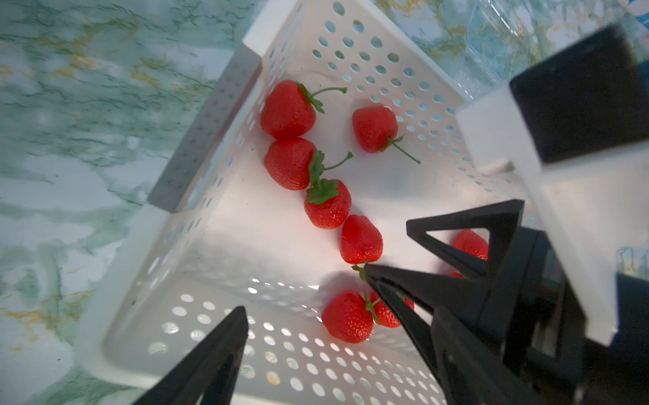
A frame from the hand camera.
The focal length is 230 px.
State the up/down offset of the strawberry near column 289, row 113 from the gripper's pointing line in the tool frame.
(a) 60 mm down
(b) 60 mm up
(b)
Tell me the sideways distance I'd have to cover to line up with the white basket near column 206, row 259.
(a) 101 mm to the right
(b) 101 mm to the left
(b)
depth of the strawberry near column 289, row 113
(a) 91 mm
(b) 313 mm
(c) 168 mm
(d) 49 mm
(c)
Is the white basket near column 206, row 259 beyond where the jaws end up after a 100 mm advance along their pointing direction?
(a) Yes
(b) No
(b)
Give the horizontal offset in the image from the fingertips to the strawberry near column 289, row 113.
(a) 34 mm to the left
(b) 34 mm to the right
(a)
